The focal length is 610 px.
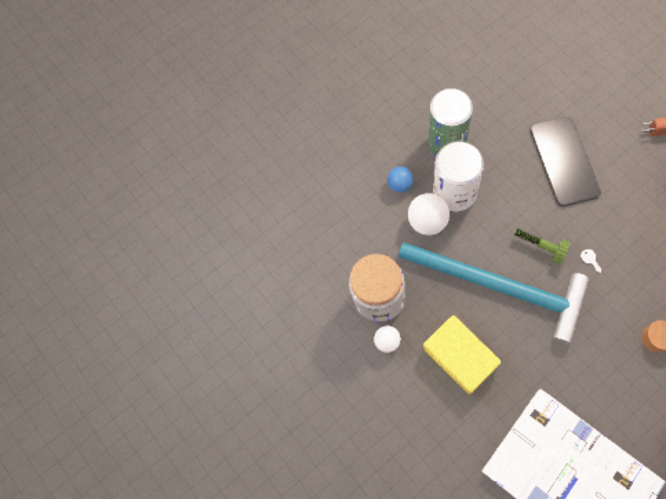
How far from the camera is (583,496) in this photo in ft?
2.66

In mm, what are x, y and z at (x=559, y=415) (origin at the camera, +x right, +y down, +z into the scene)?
(334, 246, 853)

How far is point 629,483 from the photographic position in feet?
2.65

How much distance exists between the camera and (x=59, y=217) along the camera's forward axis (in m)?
1.09

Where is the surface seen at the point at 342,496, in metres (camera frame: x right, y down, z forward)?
(0.016, 0.359, 0.875)

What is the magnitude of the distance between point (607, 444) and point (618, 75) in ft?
2.13

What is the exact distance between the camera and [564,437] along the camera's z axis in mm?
841

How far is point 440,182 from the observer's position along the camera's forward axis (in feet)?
3.04

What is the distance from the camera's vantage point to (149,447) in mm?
938

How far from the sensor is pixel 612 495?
0.81 metres

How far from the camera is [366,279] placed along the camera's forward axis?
86.8 centimetres

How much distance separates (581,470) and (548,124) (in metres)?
0.57

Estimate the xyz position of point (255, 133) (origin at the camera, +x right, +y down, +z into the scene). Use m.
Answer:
(-0.130, -0.202, 1.097)

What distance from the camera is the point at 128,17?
121.3cm
